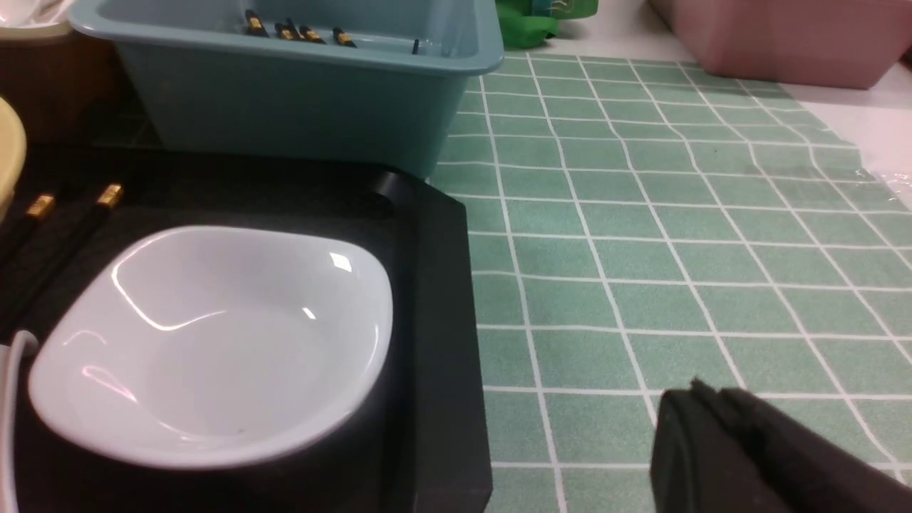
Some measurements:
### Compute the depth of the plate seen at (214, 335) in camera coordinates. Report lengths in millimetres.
The camera is 294mm from the plate seen at (214, 335).

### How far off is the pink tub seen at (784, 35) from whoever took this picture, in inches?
Looks like 24in.

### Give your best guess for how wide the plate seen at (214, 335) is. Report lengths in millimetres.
I'd say 130mm.

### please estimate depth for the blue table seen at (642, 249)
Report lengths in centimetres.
39cm or so.

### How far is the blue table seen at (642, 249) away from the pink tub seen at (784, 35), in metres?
~0.34m

